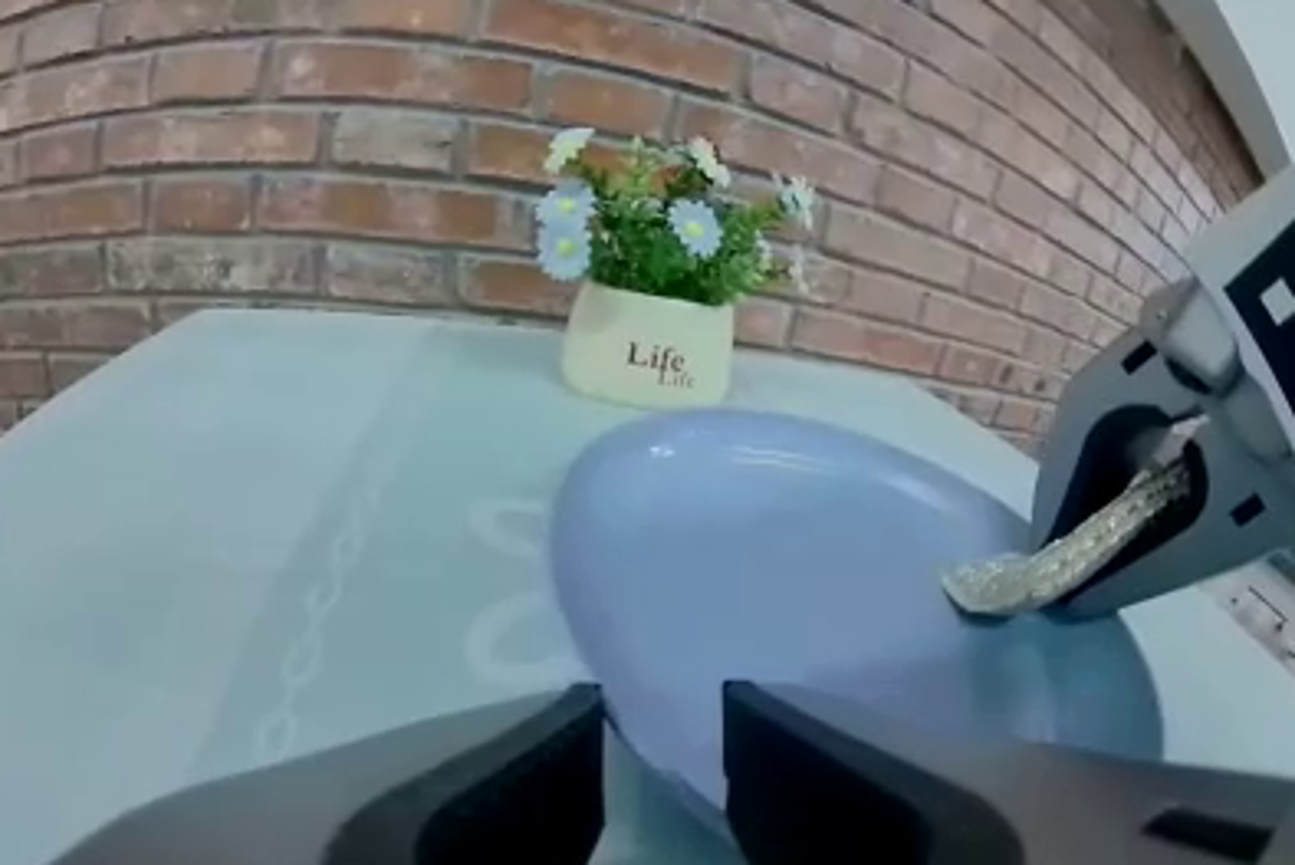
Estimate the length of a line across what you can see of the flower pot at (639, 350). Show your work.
Physical size ≈ 11.6 cm
Edge pixels: (567, 336), (732, 365)
Size in the image = √((732 − 567)² + (365 − 336)²) = 168 px
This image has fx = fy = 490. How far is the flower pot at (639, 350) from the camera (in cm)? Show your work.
Distance from the camera = focal length × physical size / size in the image = 490 × 11.6 / 168 = 33.8 cm
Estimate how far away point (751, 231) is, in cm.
28.8
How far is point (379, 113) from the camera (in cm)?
33.6
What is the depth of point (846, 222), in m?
0.486
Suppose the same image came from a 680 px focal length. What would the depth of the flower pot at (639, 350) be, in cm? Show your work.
Distance from the camera = focal length × physical size / size in the image = 680 × 11.6 / 168 = 47.0 cm
